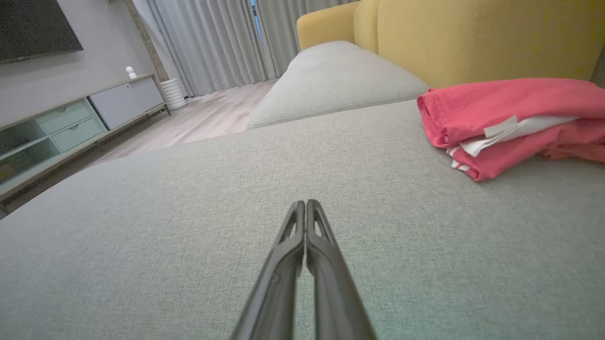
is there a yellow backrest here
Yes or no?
Yes
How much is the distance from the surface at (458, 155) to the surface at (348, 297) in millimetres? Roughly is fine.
Roughly 227 mm in a straight line.
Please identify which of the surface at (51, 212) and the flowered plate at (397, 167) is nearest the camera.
I don't see a flowered plate.
